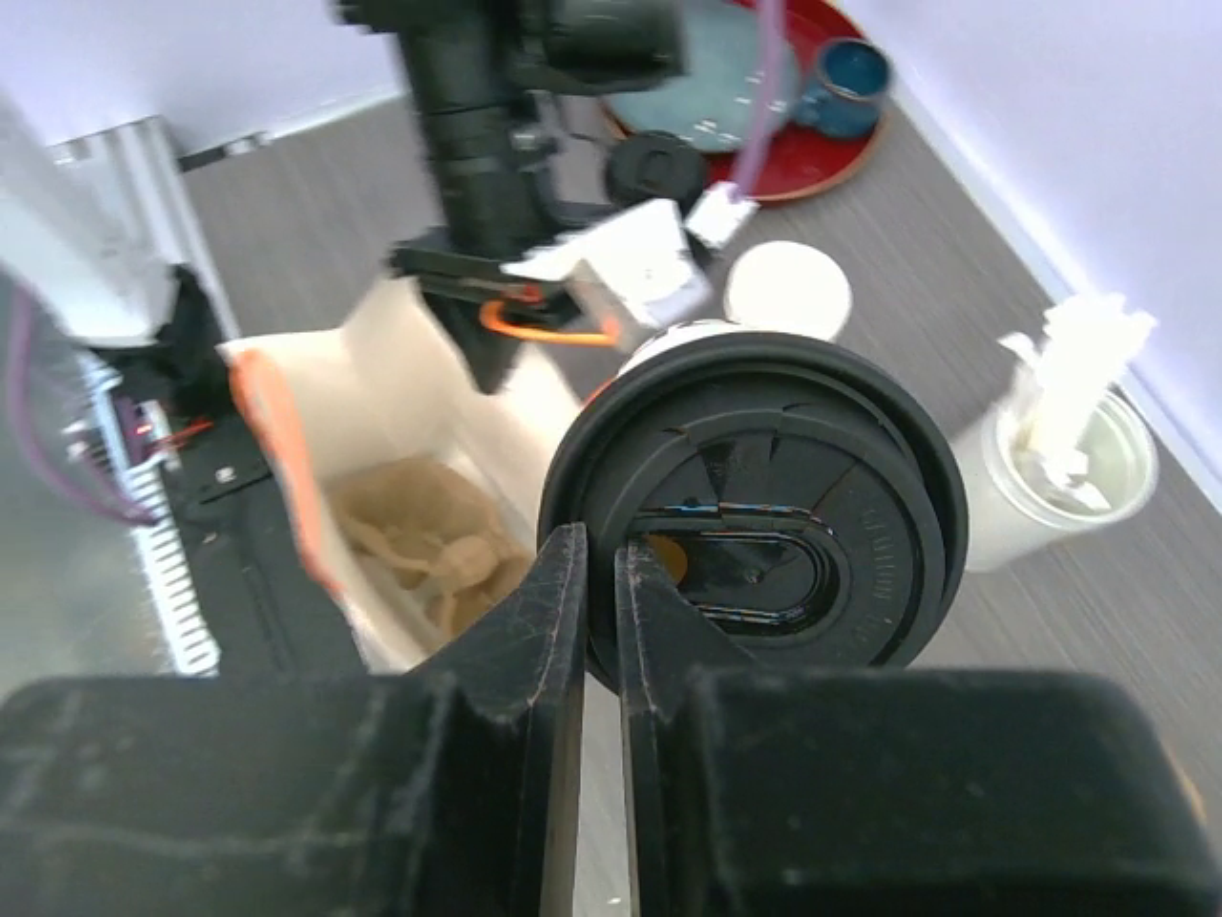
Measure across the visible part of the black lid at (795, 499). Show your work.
Physical span ≈ 8.0 cm
Endpoints: (541, 518), (960, 488)
Span in the image = √((960 − 541)² + (518 − 488)²) = 420 px
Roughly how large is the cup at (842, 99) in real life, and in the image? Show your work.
Physical span ≈ 9.4 cm
Endpoints: (827, 136), (866, 43)
Span in the image = √((866 − 827)² + (136 − 43)²) = 101 px
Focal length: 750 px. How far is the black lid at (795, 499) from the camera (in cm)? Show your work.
Distance = focal length × physical span ÷ span in the image = 750 × 8.0 ÷ 420 = 14.3 cm
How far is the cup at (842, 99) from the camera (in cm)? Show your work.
Distance = focal length × physical span ÷ span in the image = 750 × 9.4 ÷ 101 = 69.8 cm
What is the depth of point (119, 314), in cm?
47.9
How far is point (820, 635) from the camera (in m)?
0.147
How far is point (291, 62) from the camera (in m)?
0.753
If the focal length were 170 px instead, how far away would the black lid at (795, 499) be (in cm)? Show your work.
Distance = focal length × physical span ÷ span in the image = 170 × 8.0 ÷ 420 = 3.2 cm
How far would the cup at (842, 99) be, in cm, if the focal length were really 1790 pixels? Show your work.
Distance = focal length × physical span ÷ span in the image = 1790 × 9.4 ÷ 101 = 166.6 cm
